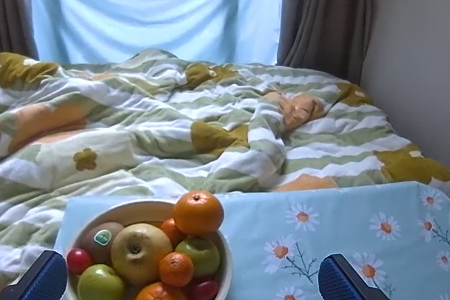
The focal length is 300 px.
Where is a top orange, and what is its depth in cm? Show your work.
Position in the image: (199, 213)
Edge pixels: (173, 220), (223, 207)
Span in pixels = sqrt((223 - 173)^2 + (220 - 207)^2) = 52 px
Physical span: about 5.8 cm
Depth = focal length * physical span / span in pixels = 300 * 5.8 / 52 = 33.5 cm
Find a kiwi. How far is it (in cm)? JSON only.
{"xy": [98, 241], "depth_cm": 33.7}
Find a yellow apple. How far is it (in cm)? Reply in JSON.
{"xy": [140, 252], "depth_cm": 30.4}
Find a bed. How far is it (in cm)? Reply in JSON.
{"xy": [123, 124], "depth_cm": 90.6}
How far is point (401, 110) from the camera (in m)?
1.041
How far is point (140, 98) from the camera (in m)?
0.979
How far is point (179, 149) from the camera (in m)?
0.819
